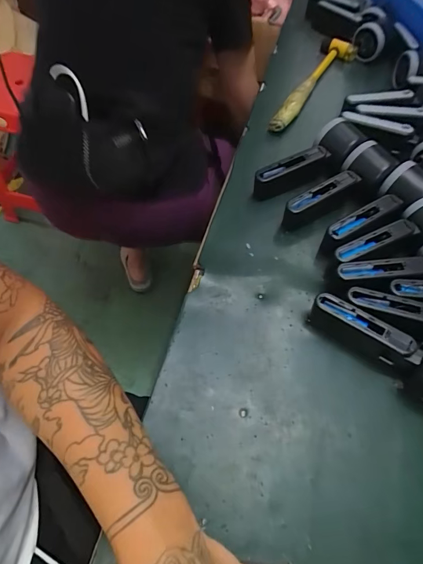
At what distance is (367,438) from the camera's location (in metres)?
0.358

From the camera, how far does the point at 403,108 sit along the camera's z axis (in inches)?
21.05

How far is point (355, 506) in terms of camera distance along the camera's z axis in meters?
0.330

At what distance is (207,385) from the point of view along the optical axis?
38.3 centimetres

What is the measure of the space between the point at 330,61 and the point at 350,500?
2.221ft

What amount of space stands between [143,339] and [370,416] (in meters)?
0.947

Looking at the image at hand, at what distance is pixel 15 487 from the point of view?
14.33 inches

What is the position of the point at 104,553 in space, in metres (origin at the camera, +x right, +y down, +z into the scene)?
(-0.089, 0.225, 0.305)

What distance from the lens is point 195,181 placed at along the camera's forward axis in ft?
2.127

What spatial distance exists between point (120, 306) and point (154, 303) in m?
0.133

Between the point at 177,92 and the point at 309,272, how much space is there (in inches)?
39.68

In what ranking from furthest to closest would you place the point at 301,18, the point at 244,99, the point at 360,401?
the point at 244,99 → the point at 301,18 → the point at 360,401

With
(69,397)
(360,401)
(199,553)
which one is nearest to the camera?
(199,553)

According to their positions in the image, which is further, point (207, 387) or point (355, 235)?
point (355, 235)

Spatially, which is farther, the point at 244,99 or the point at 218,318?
the point at 244,99

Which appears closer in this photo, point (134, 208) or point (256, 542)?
point (256, 542)

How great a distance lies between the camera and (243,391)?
1.249ft

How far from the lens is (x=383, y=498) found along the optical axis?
1.098ft

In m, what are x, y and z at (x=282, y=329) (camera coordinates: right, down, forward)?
(0.080, 0.053, 0.415)

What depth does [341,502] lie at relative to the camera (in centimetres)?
33.1

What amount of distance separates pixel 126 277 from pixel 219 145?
590 mm

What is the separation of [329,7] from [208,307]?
0.622 metres

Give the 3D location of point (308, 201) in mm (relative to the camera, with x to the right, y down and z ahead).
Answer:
(123, -102, 465)
